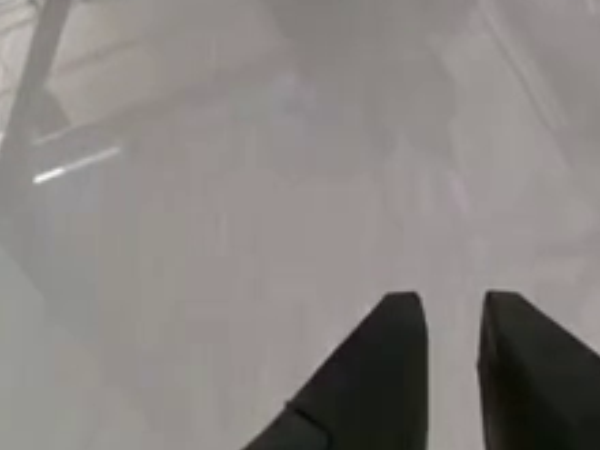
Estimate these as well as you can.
Based on this photo, what's the distance between pixel (459, 154) and pixel (342, 315)? I need it in inches. Answer in a sentence. Taking depth into account, pixel (459, 154) and pixel (342, 315) are 2.8 inches apart.
When you look at this picture and think about how far things are from the camera, which would you say is nearer, pixel (505, 230) or pixel (96, 214)? Answer in a sentence. Comparing how far pixel (505, 230) and pixel (96, 214) are from the camera, the nearer is pixel (505, 230).
In terms of distance from the camera, does pixel (34, 55) exceed pixel (459, 154)? Yes or no? Yes.
For this image, determine the depth of pixel (328, 298). I need it in inches. Answer in a sentence. Along the camera's viewing axis, pixel (328, 298) is 10.4 inches out.
What's the camera depth reading for pixel (473, 197)? I need it in inches. Answer in a sentence. The range from the camera to pixel (473, 197) is 10.8 inches.
